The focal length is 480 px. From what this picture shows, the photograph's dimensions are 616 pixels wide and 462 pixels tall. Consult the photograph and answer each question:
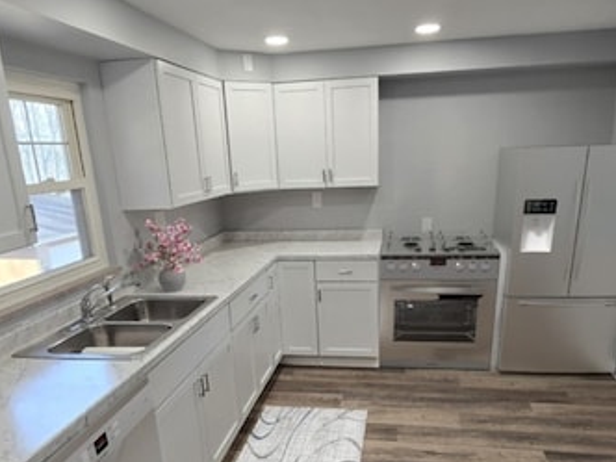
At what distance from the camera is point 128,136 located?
9.10ft

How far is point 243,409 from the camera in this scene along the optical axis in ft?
9.06

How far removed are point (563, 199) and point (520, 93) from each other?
111 centimetres

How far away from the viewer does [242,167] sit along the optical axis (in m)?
3.72

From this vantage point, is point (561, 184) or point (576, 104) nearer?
point (561, 184)

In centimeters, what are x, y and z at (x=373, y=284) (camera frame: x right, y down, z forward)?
(50, 42, 353)

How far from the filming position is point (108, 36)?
2.31 m

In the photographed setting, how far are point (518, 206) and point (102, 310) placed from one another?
2.66 m

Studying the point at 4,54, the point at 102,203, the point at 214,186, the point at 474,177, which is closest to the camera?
the point at 4,54

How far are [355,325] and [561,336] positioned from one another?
1490mm

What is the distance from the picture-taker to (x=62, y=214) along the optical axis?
102 inches

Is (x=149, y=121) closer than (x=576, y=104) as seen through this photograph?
Yes

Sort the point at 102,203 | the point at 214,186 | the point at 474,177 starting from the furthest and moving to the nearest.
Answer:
the point at 474,177
the point at 214,186
the point at 102,203

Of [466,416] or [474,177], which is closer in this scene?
[466,416]

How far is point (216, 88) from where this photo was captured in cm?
351

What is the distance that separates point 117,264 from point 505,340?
269cm

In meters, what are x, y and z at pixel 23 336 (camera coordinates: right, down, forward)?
(-1.16, 0.45, 1.95)

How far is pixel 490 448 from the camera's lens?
2545mm

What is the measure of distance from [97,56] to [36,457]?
211 centimetres

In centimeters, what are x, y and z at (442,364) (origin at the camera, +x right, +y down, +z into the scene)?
(104, 105, 355)

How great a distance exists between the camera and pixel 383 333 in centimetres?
357

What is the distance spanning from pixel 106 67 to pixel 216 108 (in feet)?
2.81

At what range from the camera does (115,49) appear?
8.15ft
